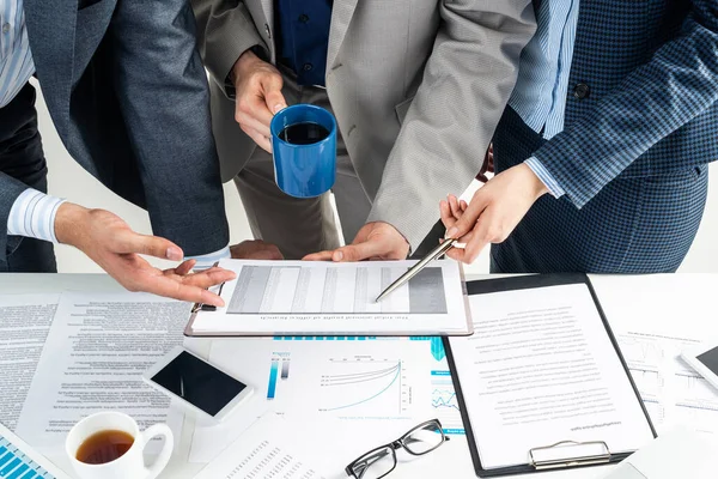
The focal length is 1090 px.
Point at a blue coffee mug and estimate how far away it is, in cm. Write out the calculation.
Location: (304, 155)
Edges: (300, 104), (306, 196)
Apparent span = sqrt((306 - 300)**2 + (196 - 104)**2) = 92 px
Real span ~ 11.4 cm
Depth = focal length * real span / apparent span = 1090 * 11.4 / 92 = 135.1 cm
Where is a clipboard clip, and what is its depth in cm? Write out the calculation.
Location: (563, 460)
Edges: (529, 458), (609, 450)
Apparent span = sqrt((609 - 529)**2 + (458 - 450)**2) = 80 px
Real span ~ 8.7 cm
Depth = focal length * real span / apparent span = 1090 * 8.7 / 80 = 118.5 cm
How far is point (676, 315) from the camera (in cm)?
134.2
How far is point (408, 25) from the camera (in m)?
1.47
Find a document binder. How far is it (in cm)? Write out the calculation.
Location: (340, 310)
Edges: (192, 305), (467, 298)
Apparent span = sqrt((467 - 192)**2 + (305 - 298)**2) = 275 px
Real span ~ 32.7 cm
Depth = focal length * real span / apparent span = 1090 * 32.7 / 275 = 129.6 cm
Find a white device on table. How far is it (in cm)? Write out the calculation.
Location: (198, 384)
Edges: (153, 365), (241, 402)
Apparent span = sqrt((241 - 153)**2 + (402 - 365)**2) = 95 px
Real span ~ 11.0 cm
Depth = focal length * real span / apparent span = 1090 * 11.0 / 95 = 126.2 cm
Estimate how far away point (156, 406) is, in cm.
124.4
